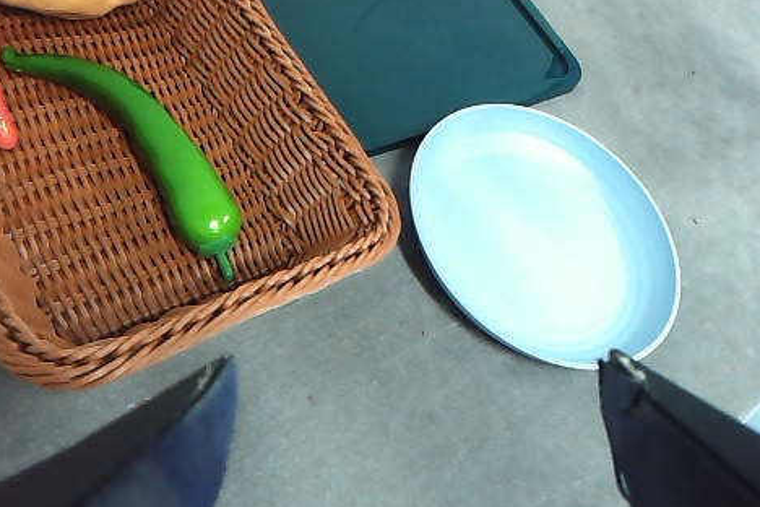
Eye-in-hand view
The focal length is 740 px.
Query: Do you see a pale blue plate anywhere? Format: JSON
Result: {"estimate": true}
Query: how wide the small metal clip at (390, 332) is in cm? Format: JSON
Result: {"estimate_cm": null}
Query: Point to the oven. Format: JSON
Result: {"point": null}
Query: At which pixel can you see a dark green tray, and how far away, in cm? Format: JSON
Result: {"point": [410, 33], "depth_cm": 55.4}
